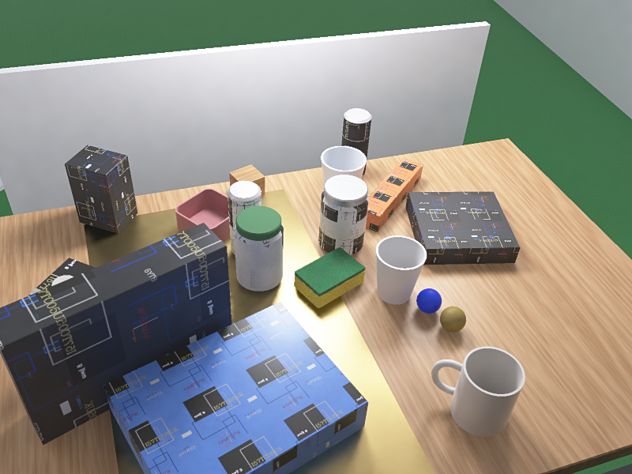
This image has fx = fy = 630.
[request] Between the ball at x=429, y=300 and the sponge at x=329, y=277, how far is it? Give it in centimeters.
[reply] 16.1
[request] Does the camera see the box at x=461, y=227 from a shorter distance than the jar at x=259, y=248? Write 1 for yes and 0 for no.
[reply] 0
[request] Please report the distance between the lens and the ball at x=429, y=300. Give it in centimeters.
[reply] 98.0
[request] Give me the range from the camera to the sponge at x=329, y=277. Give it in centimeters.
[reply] 100.8
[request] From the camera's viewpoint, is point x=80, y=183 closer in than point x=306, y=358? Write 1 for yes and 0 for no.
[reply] 0
